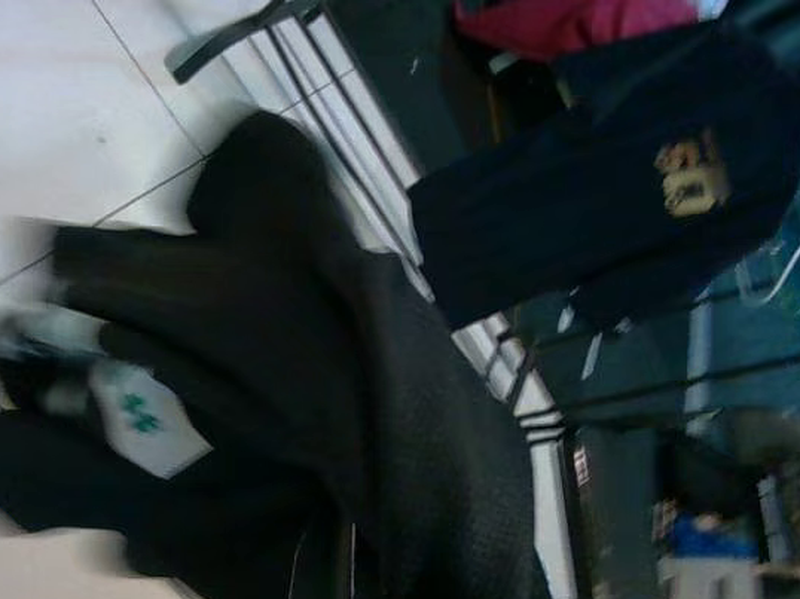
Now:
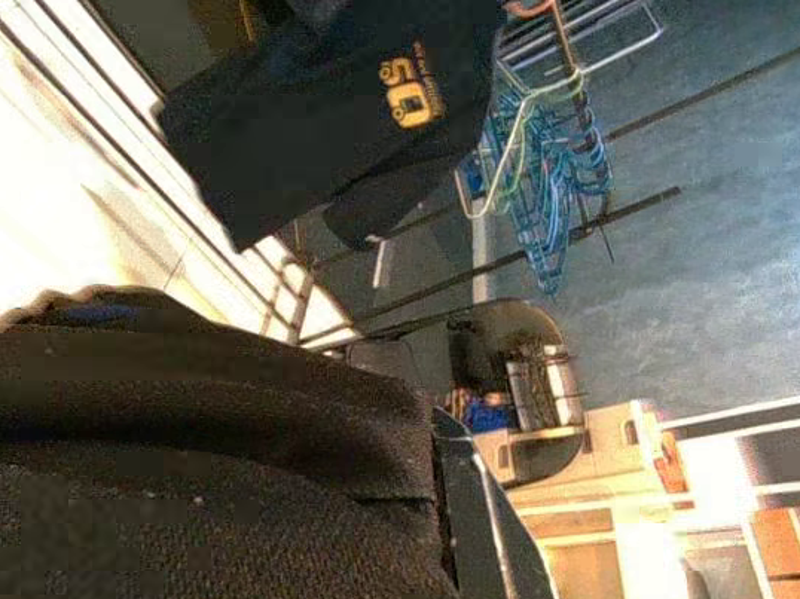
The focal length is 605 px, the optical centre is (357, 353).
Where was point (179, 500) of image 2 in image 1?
on the gripper
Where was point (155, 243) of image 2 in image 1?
hidden
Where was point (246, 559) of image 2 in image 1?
on the gripper
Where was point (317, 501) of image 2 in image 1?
on the gripper
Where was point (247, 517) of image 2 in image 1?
on the gripper
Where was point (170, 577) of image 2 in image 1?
on the gripper
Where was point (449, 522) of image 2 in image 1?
on the gripper
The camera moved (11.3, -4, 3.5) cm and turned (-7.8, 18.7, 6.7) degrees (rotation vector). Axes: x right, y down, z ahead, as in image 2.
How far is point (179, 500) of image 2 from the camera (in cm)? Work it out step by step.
In image 1: it moves with the camera, so can't triangulate
Estimated depth ≈ 6.5 cm
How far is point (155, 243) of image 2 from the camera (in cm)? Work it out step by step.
In image 1: hidden, so can't triangulate
Estimated depth ≈ 121.5 cm
